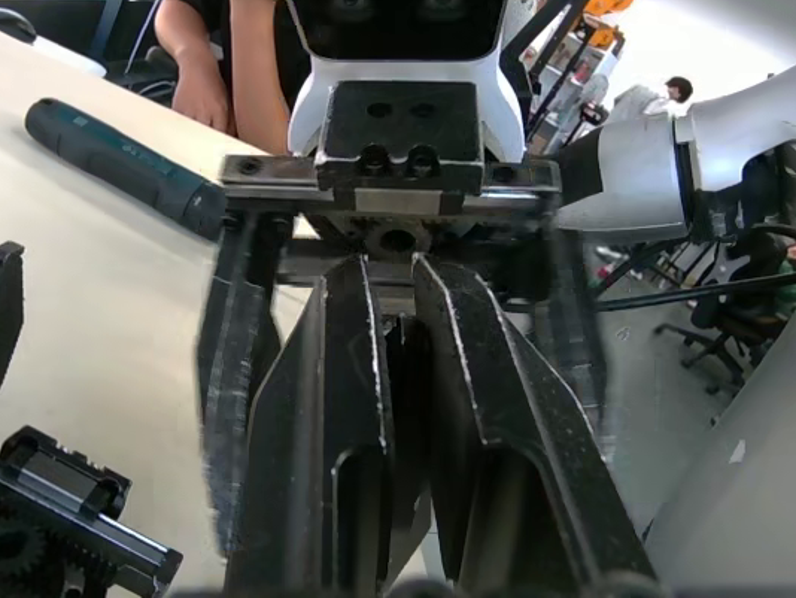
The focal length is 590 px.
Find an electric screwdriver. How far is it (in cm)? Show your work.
Position in the image: (122, 158)
Edges: (115, 187), (139, 142)
Span in pixels = sqrt((139 - 115)^2 + (187 - 142)^2) = 51 px
Actual span ≈ 3.8 cm
Distance = focal length * actual span / span in pixels = 590 * 3.8 / 51 = 44.0 cm
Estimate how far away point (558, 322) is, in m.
0.122
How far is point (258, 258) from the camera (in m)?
0.137
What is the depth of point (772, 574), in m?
0.221
